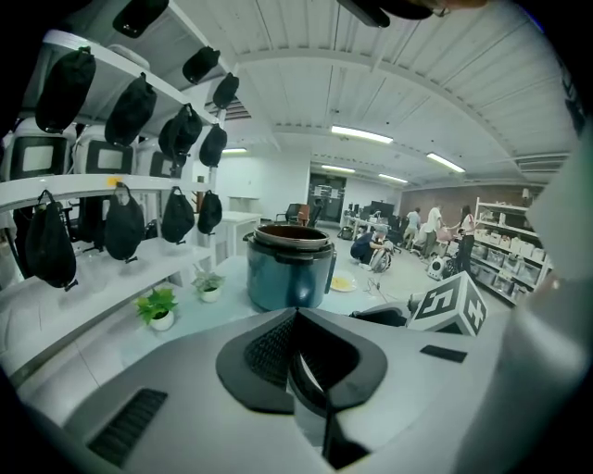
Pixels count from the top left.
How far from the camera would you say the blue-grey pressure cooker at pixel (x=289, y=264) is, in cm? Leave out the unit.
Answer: 27.5
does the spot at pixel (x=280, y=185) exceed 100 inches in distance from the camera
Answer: Yes.
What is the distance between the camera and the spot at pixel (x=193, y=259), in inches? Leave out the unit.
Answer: 28.9
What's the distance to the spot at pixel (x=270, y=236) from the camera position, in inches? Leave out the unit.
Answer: 12.6
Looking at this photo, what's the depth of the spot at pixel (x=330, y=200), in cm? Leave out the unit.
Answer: 501.4
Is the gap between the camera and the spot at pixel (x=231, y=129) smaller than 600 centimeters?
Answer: Yes.
